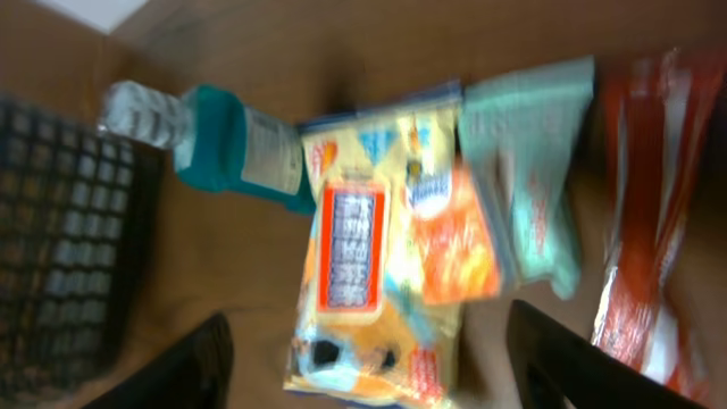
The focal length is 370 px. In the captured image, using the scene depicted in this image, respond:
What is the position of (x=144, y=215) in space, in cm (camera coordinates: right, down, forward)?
(-30.5, 1.8, 51.9)

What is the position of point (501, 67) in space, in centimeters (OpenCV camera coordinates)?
(10.0, -9.5, 25.9)

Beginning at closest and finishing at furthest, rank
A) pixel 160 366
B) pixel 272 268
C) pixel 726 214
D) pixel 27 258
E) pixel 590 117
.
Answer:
1. pixel 160 366
2. pixel 726 214
3. pixel 590 117
4. pixel 272 268
5. pixel 27 258

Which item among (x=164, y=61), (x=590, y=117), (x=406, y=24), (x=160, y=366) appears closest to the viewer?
(x=160, y=366)

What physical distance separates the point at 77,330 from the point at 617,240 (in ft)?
1.885

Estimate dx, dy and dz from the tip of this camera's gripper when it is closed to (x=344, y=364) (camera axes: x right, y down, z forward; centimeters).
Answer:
(-1.0, 6.8, 13.9)

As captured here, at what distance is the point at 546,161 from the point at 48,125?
52.2 cm

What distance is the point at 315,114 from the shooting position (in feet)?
1.194

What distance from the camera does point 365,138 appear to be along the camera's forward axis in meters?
0.264

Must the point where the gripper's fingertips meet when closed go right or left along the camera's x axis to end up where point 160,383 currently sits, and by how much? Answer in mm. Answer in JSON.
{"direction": "left", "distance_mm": 34}

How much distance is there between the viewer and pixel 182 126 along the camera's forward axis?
0.231 metres

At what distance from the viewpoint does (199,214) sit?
0.454 m

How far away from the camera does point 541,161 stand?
0.677 ft

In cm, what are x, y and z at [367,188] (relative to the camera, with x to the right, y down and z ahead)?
(0.5, -1.0, 25.7)

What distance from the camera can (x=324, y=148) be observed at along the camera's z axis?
0.914 feet

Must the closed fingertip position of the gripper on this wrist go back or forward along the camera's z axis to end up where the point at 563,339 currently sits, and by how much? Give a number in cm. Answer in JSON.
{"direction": "back", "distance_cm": 2.1}

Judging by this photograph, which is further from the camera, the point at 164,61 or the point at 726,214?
the point at 164,61

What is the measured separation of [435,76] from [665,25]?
0.140 metres

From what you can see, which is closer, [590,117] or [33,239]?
[590,117]

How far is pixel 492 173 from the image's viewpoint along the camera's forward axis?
21.6 centimetres

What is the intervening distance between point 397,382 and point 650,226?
0.159 m

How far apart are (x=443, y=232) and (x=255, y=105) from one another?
0.994 ft

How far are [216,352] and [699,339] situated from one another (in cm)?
22.0

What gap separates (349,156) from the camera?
0.866 feet

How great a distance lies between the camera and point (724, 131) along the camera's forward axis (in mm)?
185

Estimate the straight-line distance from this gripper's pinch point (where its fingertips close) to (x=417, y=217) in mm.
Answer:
136

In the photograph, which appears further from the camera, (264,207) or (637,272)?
(264,207)
